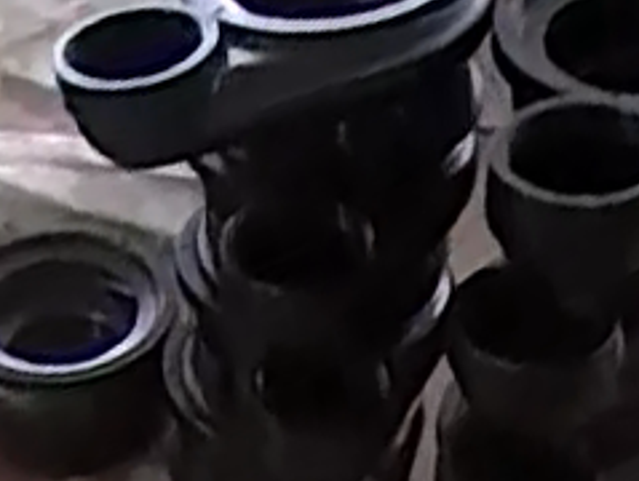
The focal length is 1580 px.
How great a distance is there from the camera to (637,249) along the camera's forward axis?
63.2 cm

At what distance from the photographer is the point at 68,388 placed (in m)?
0.917

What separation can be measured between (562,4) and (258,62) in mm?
148

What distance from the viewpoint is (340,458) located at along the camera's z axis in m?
0.785

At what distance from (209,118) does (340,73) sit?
0.065 meters

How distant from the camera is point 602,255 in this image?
0.628 m

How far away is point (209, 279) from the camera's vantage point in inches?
33.50

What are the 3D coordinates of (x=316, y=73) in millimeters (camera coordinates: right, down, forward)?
(-1, -73, 700)

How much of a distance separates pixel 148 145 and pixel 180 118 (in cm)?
2.0

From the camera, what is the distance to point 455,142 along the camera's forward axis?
2.509ft

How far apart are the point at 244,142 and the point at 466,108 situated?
0.356ft

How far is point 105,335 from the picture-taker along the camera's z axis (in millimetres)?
966

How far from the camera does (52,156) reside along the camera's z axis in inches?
41.18

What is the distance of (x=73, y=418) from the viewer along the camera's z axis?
0.929 metres

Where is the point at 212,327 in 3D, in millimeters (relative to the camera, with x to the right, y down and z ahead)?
(-58, 47, 851)

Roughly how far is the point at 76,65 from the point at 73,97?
14 millimetres

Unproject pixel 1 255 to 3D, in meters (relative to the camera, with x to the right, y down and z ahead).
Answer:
(-0.202, 0.009, 0.989)

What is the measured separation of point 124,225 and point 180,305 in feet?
0.590
